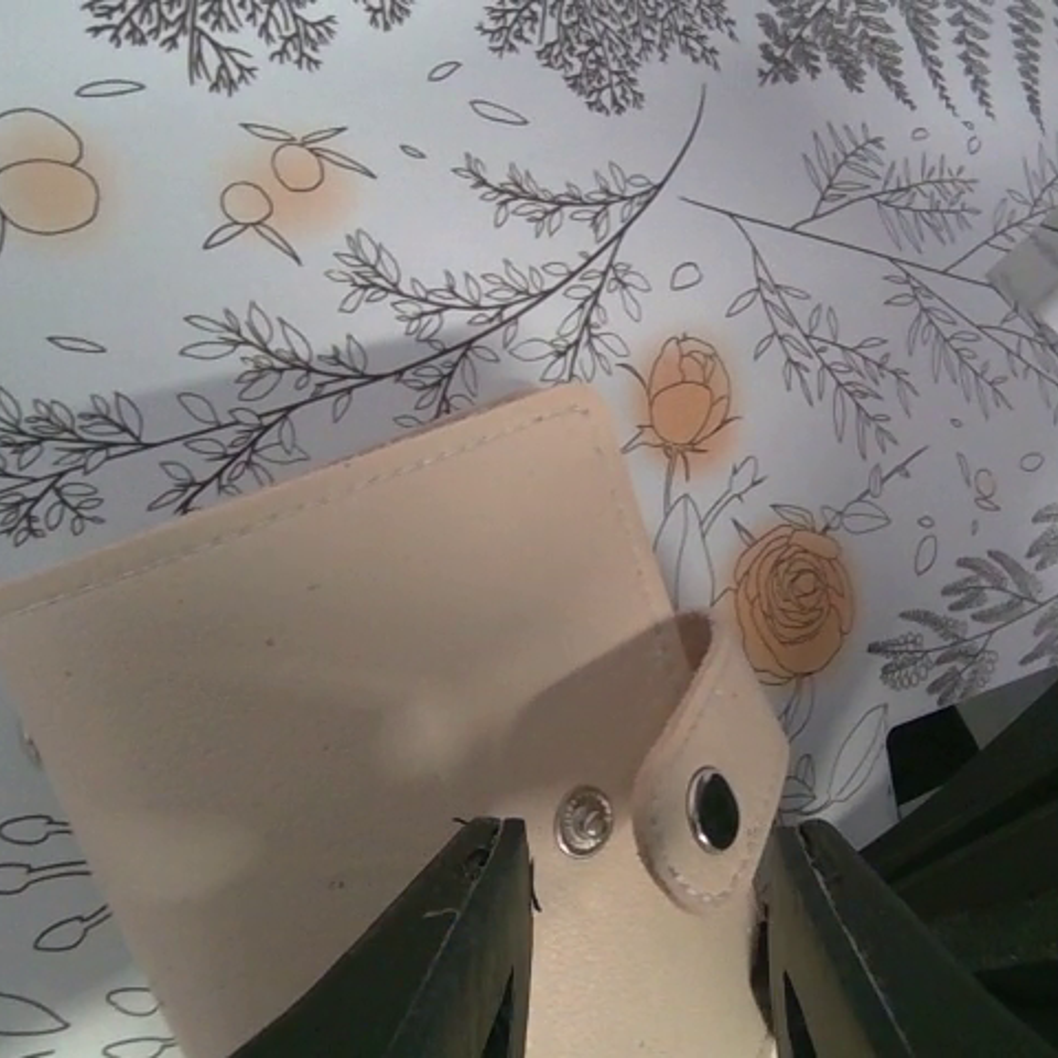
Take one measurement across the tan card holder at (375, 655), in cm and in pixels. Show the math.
Physical size: about 7.9 cm
Opposite edges: (115, 919), (754, 681)
Apparent size = sqrt((754 - 115)^2 + (919 - 681)^2) = 682 px
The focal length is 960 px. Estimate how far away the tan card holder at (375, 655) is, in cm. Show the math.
Distance from the camera = focal length * physical size / apparent size = 960 * 7.9 / 682 = 11.1 cm
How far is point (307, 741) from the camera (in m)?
0.102
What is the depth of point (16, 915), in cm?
10.4
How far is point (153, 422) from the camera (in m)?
0.116
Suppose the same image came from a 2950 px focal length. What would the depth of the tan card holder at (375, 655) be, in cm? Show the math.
Distance from the camera = focal length * physical size / apparent size = 2950 * 7.9 / 682 = 34.2 cm
